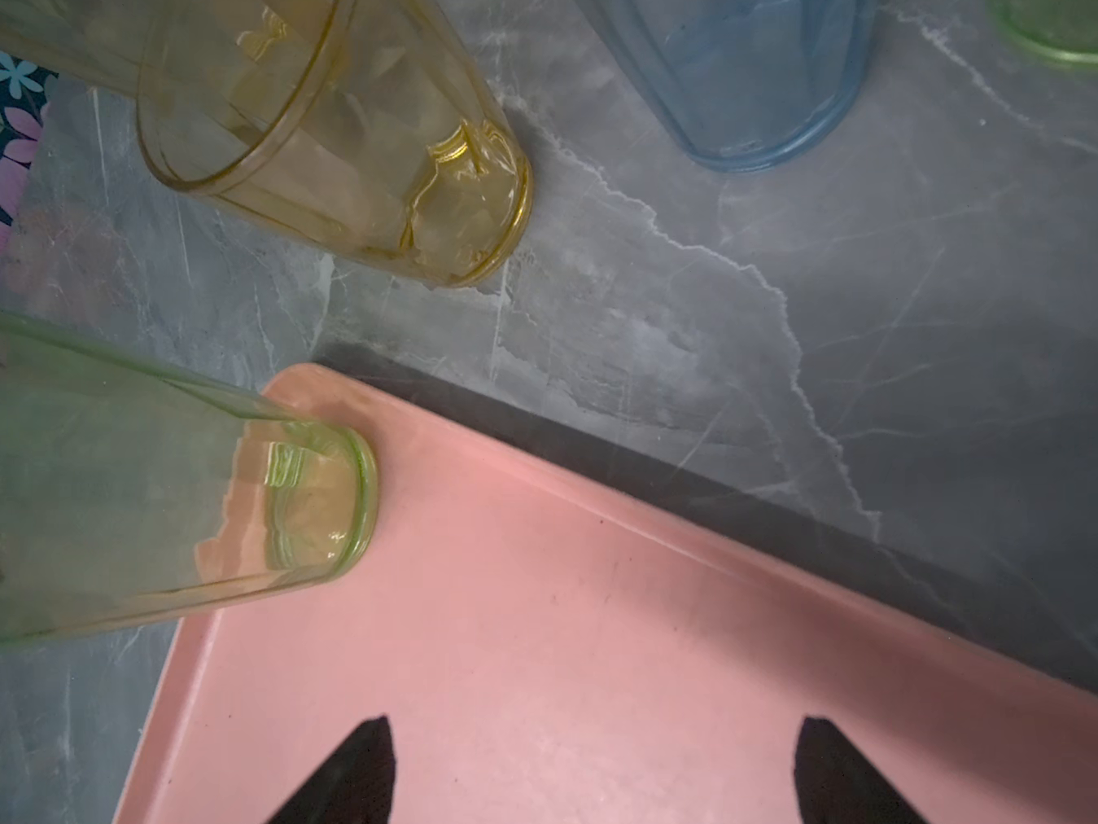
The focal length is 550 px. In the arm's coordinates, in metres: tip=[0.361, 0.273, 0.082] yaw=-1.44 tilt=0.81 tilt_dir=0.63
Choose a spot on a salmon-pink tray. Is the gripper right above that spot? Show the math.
Salmon-pink tray: pixel (593, 663)
Where the gripper would land: (689, 679)
Offset right in the image ≈ -0.029 m
Offset up in the image ≈ 0.003 m
Image right, in the arm's axes = (cos(yaw), sin(yaw)) = (cos(-1.44), sin(-1.44)) = (0.130, -0.991)
Image up, in the arm's axes = (-sin(yaw), cos(yaw)) = (0.991, 0.130)
Move = offset right · image right + offset up · image up = -0.029 · (0.130, -0.991) + 0.003 · (0.991, 0.130) = (-0.001, 0.029) m
Goal = tip + move = (0.361, 0.273) + (-0.001, 0.029) = (0.360, 0.302) m
Length of the move = √((-0.001)² + 0.029²) = 0.029 m
Lined up (within 0.02 m)? 0.029 ≥ 0.02, so no
